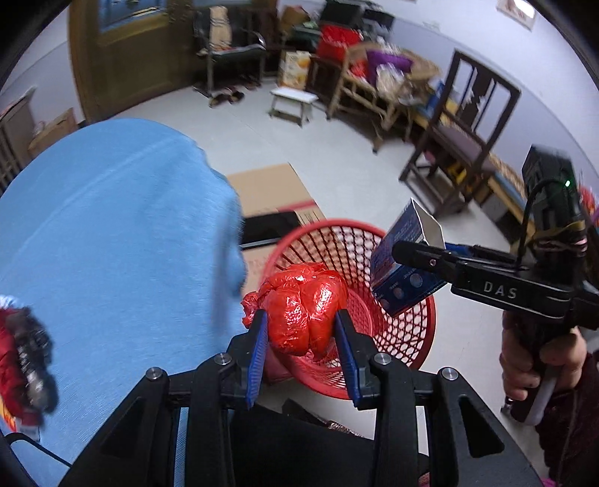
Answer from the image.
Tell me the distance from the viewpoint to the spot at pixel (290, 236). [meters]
Close to 0.29 meters.

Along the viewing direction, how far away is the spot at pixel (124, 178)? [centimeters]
Close to 24 centimeters.

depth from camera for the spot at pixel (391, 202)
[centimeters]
Approximately 118 centimeters.

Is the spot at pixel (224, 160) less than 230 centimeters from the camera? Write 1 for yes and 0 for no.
1

